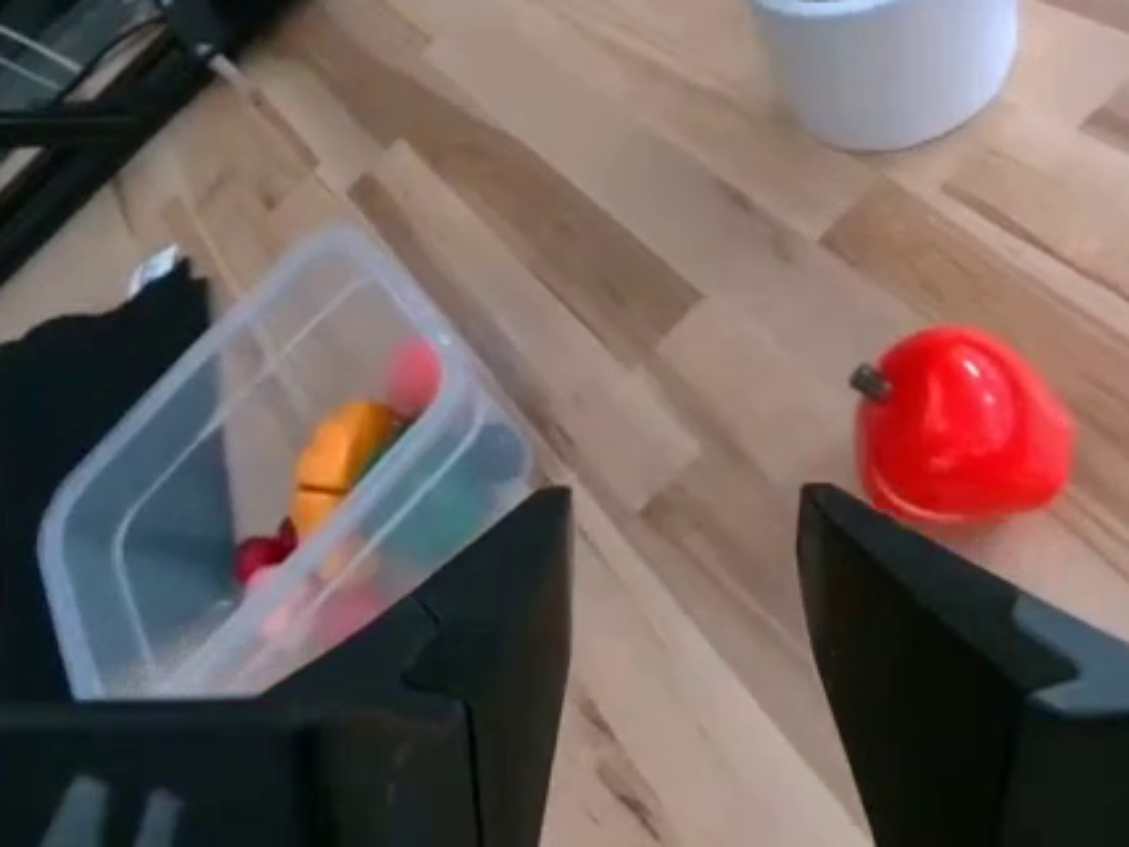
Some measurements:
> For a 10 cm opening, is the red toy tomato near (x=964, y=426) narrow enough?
Yes
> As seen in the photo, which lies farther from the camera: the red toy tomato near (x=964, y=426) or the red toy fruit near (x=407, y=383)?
It's the red toy fruit.
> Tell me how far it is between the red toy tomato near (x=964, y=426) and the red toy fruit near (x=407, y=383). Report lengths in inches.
The distance is about 8.6 in.
